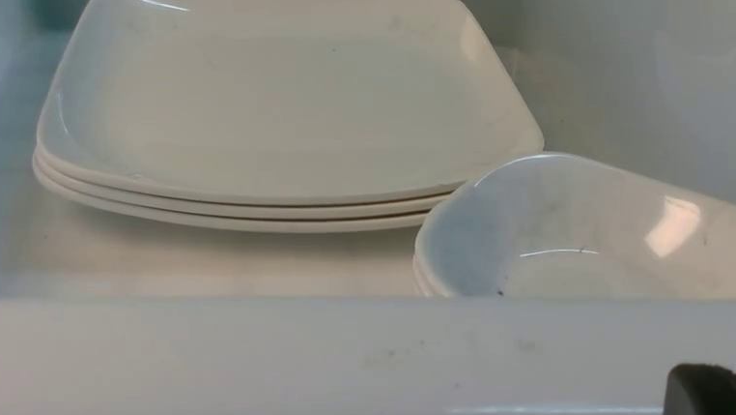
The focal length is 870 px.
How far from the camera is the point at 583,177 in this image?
34.2 centimetres

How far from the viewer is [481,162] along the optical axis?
42.5 cm

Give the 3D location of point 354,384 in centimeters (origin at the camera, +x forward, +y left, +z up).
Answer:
(14.2, 0.2, -2.9)

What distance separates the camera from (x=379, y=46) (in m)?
0.531

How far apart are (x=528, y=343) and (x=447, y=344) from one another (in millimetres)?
14

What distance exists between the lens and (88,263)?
1.246ft

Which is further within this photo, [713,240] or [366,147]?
[366,147]

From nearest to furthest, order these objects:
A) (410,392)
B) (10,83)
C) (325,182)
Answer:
(410,392) < (325,182) < (10,83)

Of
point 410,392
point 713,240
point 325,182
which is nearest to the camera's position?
point 410,392

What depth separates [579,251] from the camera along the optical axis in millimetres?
336

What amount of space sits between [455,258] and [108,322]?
16.5 cm

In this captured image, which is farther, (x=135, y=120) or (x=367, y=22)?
(x=367, y=22)

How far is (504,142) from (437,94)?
0.069 metres

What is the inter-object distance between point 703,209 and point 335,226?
150 millimetres

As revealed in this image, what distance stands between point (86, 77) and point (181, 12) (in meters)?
0.096

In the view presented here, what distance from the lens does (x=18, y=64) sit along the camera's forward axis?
21.18 inches

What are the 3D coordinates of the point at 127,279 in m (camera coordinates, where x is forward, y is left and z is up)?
(0.373, 0.101, -0.030)

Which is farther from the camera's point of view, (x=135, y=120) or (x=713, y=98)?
(x=135, y=120)

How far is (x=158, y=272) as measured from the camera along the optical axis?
0.377 meters

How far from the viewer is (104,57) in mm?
481

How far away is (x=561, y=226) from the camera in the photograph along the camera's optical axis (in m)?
0.339

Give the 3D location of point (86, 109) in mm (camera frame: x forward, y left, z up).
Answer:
(441, 140, 49)

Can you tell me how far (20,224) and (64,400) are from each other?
0.285m
